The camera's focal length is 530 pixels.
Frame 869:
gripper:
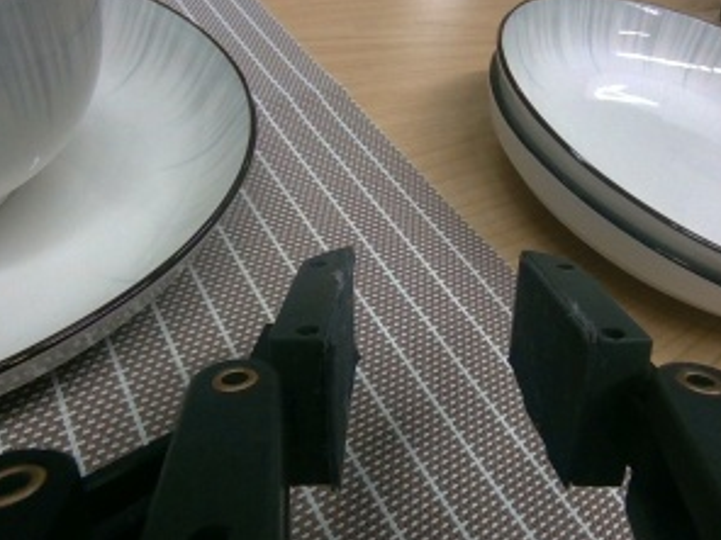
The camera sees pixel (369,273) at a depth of 158 mm.
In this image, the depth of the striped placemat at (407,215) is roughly 178 mm.
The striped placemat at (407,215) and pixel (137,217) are 83 mm apart.
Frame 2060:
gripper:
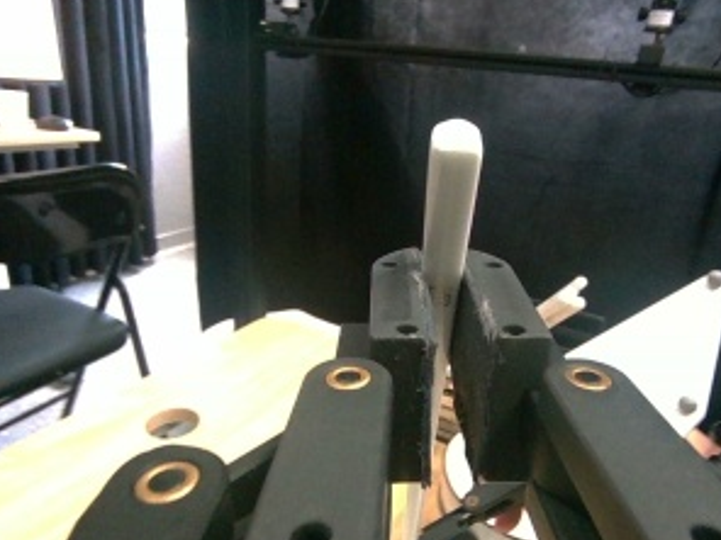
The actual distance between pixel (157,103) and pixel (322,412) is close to 2704 mm.
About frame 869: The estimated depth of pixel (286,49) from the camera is 242 mm.
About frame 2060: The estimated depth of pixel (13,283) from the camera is 2042 mm.
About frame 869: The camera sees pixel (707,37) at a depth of 241 mm.
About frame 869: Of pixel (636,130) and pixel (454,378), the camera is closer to pixel (454,378).
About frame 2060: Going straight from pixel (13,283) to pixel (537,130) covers 1936 mm.
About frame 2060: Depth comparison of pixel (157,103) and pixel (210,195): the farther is pixel (157,103).
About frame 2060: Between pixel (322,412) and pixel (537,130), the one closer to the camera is pixel (322,412).
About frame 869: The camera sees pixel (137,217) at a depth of 150 mm.
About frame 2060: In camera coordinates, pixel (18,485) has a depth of 430 mm.
